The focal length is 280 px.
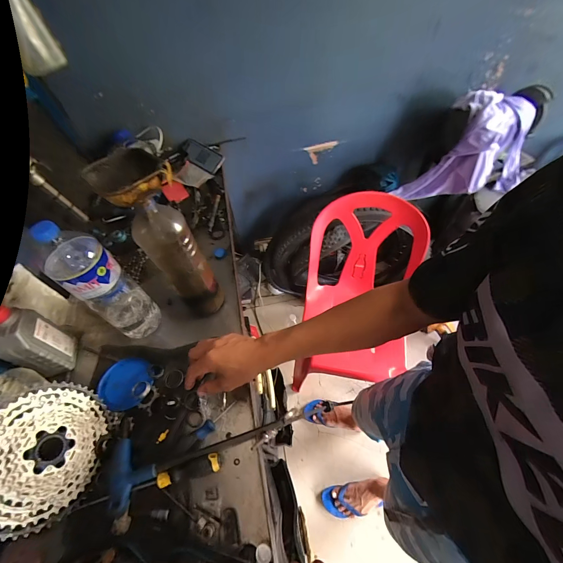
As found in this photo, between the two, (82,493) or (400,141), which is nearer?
(82,493)

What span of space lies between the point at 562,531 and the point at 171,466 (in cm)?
47.6

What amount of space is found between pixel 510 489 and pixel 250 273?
1.215 m

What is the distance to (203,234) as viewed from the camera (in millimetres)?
766

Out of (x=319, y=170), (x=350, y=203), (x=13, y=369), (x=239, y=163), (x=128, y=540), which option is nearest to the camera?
(x=128, y=540)

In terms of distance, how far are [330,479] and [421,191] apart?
1.217m

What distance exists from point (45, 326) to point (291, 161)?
0.959 meters

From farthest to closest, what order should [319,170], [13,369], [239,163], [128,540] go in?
[319,170] > [239,163] > [13,369] > [128,540]

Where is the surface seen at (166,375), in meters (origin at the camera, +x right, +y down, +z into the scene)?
(-0.233, 0.189, 0.565)

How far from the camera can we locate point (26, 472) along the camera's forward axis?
392 millimetres

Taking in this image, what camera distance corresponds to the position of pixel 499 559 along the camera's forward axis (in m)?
0.235

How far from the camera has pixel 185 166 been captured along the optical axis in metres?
0.830

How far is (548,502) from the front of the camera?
18.8cm

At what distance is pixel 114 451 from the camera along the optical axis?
47.9 cm

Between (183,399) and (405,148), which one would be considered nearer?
(183,399)

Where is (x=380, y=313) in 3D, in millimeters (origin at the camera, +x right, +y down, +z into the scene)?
(147, 47, 415)

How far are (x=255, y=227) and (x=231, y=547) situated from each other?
1163 mm

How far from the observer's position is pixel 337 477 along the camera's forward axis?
1.146 metres

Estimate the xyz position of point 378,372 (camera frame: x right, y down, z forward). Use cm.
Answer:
(33.2, 31.3, 95.9)

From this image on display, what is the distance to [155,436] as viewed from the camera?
19.71 inches

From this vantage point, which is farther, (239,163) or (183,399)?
(239,163)

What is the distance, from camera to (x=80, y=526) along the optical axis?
0.444 meters

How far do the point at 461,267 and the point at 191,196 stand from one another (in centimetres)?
72.0
